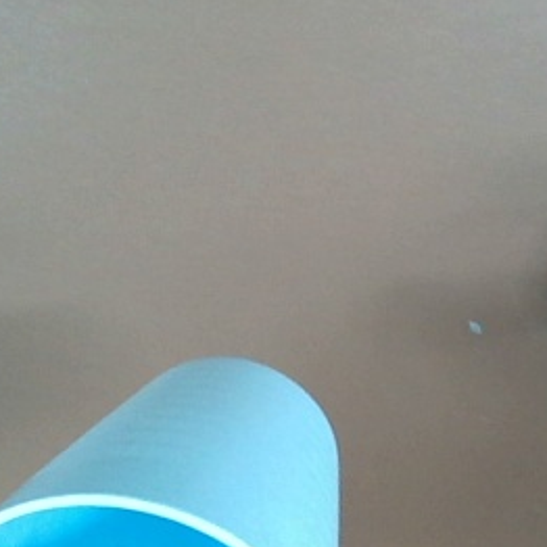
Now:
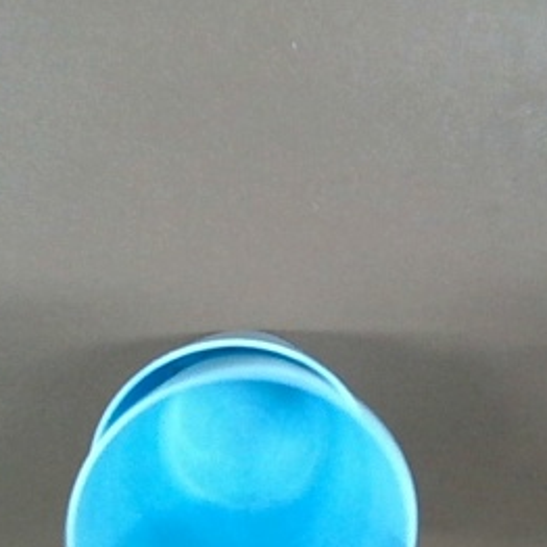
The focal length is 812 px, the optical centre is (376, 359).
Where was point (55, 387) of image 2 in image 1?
out of view
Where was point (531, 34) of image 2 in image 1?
out of view
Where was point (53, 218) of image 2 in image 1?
out of view
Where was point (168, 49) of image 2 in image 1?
out of view
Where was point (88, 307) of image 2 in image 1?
out of view
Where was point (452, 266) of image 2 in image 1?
out of view
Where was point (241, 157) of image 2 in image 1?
out of view
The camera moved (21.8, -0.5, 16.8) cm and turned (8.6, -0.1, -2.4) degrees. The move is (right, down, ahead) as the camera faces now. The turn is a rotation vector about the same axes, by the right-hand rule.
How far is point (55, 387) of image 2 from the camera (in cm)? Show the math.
Match in image 1: out of view, so can't triangulate
Estimated depth ~ 28.6 cm
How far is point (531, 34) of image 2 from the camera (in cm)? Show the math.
Match in image 1: out of view, so can't triangulate
Estimated depth ~ 28.2 cm
